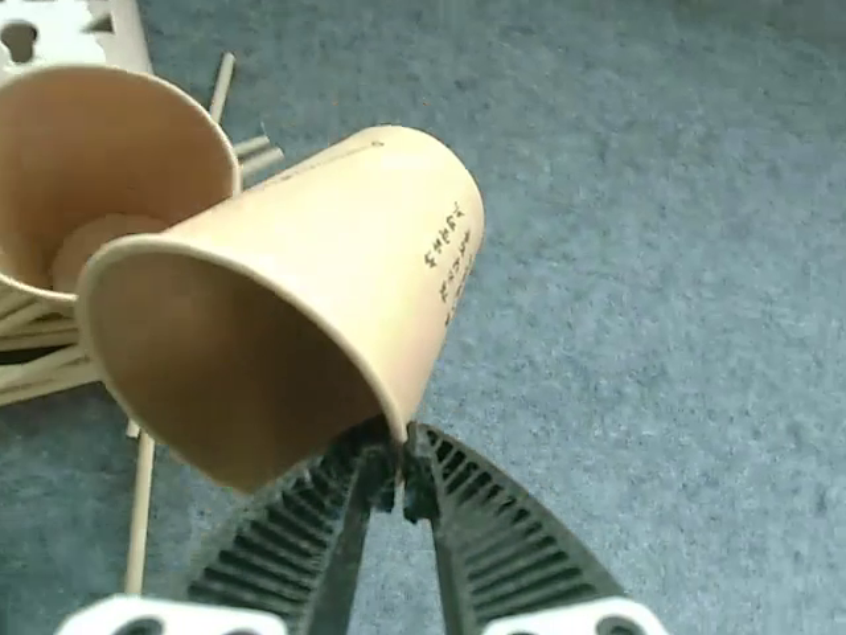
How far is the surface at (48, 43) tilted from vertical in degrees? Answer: 81
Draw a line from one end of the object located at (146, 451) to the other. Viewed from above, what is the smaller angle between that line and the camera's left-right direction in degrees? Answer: 90
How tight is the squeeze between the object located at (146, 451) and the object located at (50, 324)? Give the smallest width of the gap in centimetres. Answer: 5.1
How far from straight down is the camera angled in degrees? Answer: 20
